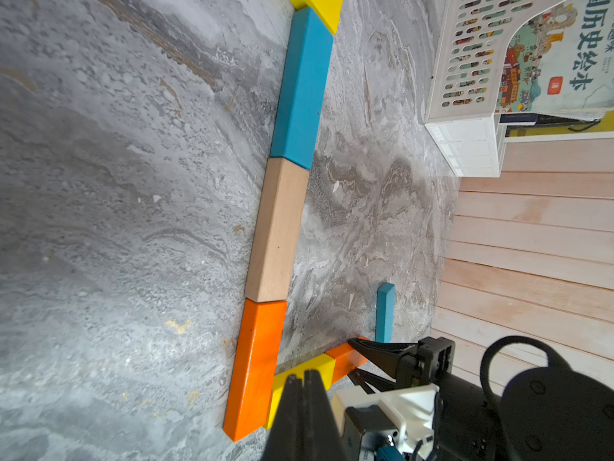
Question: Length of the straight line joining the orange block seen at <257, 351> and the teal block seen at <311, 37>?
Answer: 19.8cm

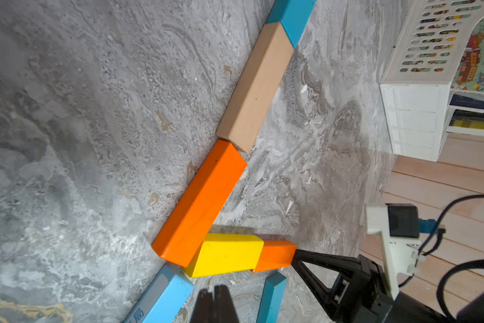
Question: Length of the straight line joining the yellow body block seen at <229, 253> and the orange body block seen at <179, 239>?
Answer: 6.1cm

